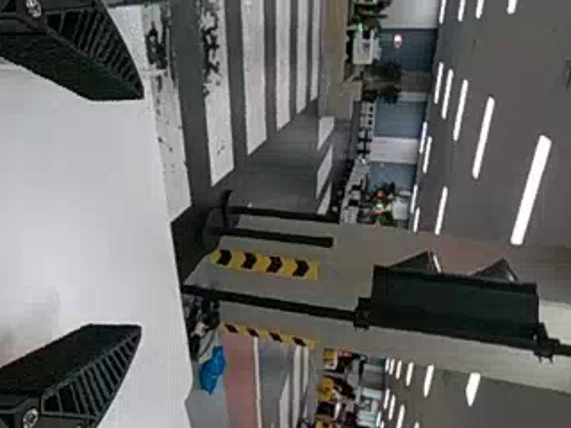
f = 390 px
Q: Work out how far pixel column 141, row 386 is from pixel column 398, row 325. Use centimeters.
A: Approx. 129.0 cm.
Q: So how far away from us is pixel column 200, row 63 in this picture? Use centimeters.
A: Approx. 238.6 cm.
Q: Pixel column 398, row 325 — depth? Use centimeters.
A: Approx. 174.9 cm.
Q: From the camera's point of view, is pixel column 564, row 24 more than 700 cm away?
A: No.
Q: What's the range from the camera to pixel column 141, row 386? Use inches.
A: Approx. 29.3 in.
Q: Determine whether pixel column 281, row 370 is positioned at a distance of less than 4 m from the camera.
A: No.
